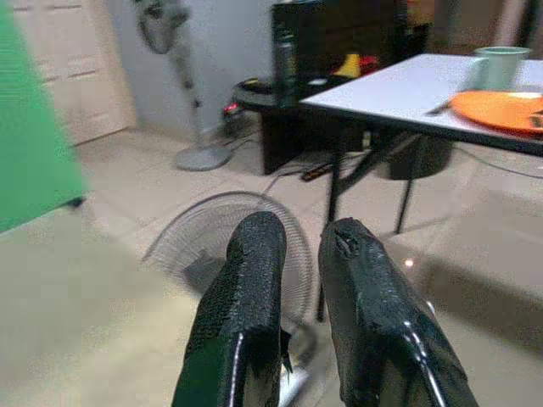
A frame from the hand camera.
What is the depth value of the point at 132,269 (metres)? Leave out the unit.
0.320
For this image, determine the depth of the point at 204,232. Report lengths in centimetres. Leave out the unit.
78.2
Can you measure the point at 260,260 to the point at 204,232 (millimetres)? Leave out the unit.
729
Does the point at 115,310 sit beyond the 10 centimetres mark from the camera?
yep
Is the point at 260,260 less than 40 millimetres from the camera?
nope
